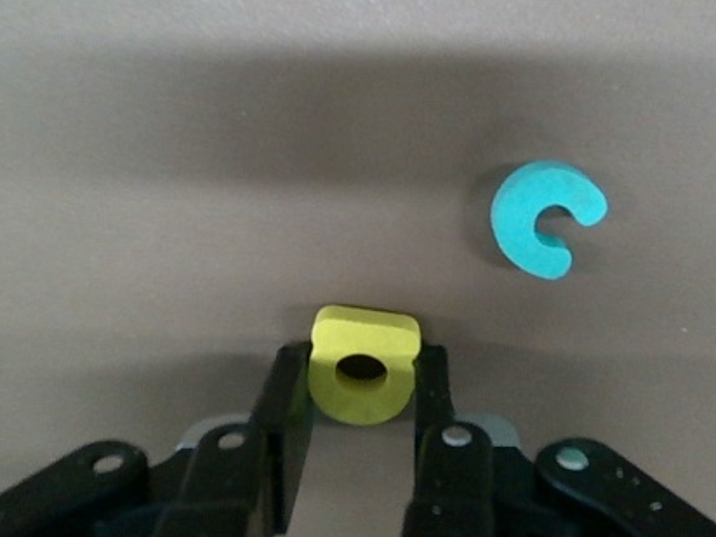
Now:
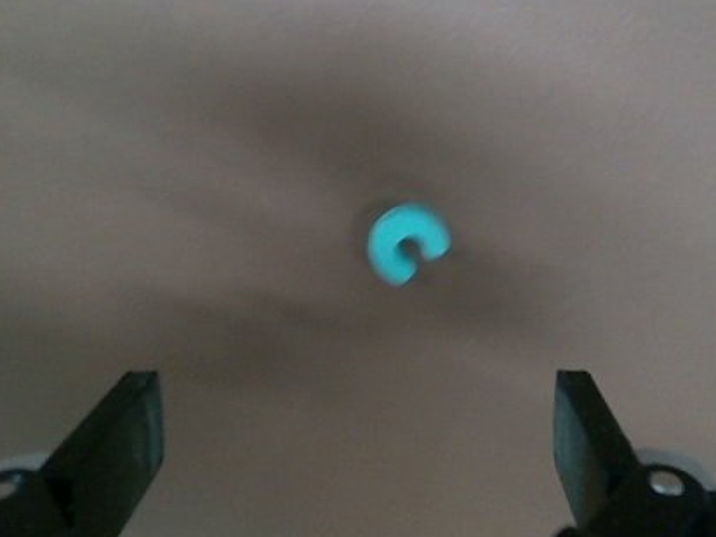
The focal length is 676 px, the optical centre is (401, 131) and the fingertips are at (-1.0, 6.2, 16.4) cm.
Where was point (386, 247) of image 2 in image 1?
[522, 229]
